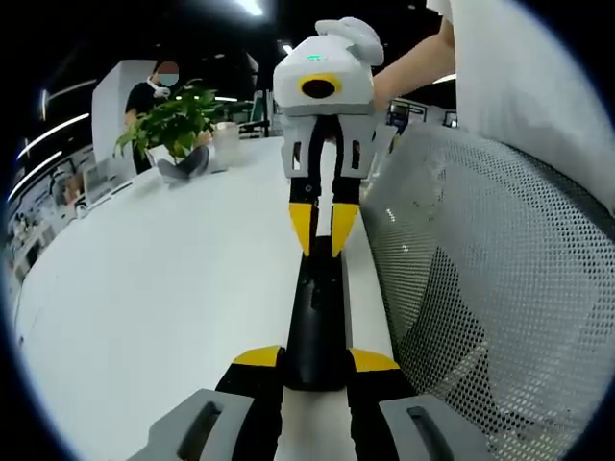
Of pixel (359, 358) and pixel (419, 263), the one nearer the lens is pixel (359, 358).
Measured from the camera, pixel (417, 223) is 185 millimetres away.
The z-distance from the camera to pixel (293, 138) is 167 millimetres.
